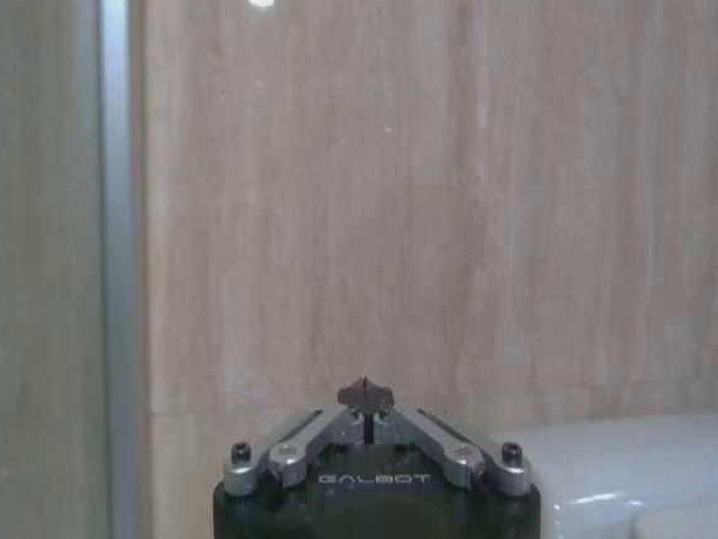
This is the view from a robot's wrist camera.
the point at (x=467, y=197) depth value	501 mm
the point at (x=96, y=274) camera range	388 mm
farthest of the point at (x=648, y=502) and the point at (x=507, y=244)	the point at (x=507, y=244)
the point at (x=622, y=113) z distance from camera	549 mm
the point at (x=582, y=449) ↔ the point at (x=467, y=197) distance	241 mm
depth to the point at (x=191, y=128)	435 mm
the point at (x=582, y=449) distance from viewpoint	410 mm
